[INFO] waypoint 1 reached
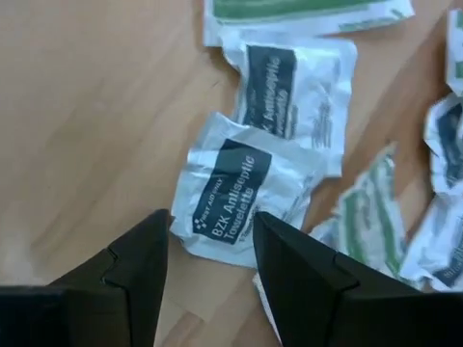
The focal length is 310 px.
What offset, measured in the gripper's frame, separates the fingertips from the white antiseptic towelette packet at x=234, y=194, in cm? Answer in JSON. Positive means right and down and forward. {"right_cm": 0.7, "down_cm": -1.2, "forward_cm": 0.5}
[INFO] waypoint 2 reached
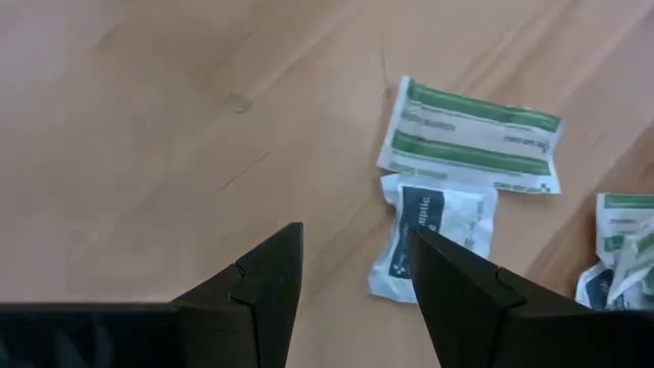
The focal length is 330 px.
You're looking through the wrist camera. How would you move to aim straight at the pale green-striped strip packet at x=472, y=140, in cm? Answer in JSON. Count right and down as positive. {"right_cm": 5.1, "down_cm": -2.6}
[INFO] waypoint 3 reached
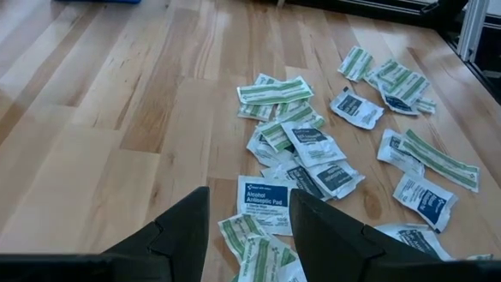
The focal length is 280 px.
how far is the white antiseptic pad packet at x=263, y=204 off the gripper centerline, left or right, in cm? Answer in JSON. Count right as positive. {"right_cm": 1.9}
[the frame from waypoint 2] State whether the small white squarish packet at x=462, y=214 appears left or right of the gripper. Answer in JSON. {"value": "right"}
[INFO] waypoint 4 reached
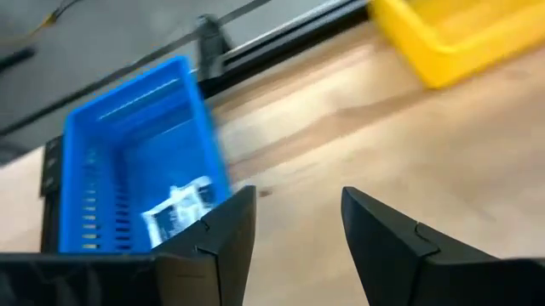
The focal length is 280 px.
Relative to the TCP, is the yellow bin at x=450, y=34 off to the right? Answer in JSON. {"value": true}
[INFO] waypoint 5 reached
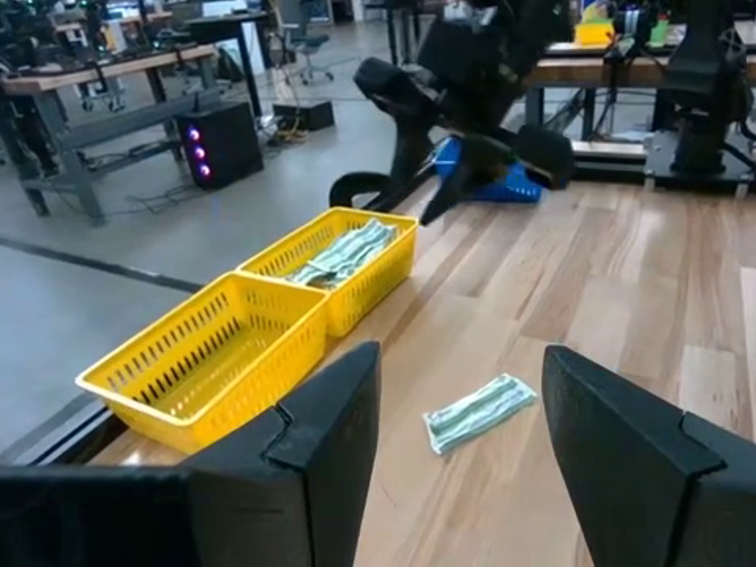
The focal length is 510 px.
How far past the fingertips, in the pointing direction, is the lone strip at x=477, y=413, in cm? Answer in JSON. {"value_cm": 21.6}
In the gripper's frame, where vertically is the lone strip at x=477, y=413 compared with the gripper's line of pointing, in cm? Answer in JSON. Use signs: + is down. {"down_cm": 15.3}
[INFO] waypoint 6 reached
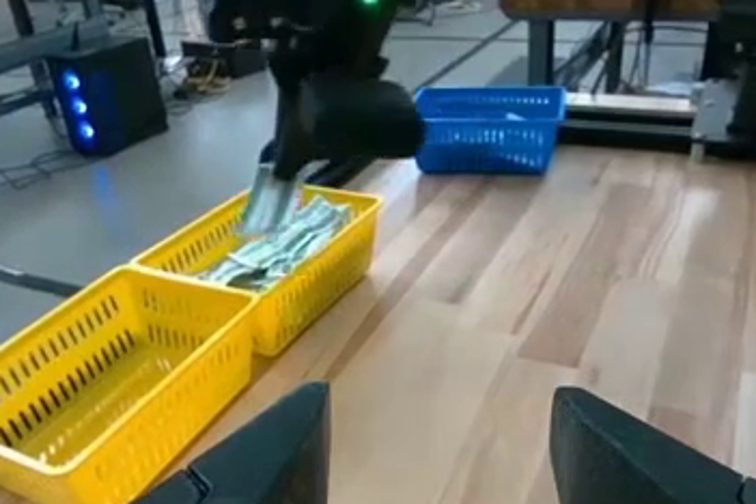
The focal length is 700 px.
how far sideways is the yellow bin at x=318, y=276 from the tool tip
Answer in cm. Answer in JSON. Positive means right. {"right_cm": -5.7}
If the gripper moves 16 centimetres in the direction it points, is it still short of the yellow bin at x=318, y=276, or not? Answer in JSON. {"value": true}
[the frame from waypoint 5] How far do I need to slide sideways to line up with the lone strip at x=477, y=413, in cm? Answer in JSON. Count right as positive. {"right_cm": 2.9}
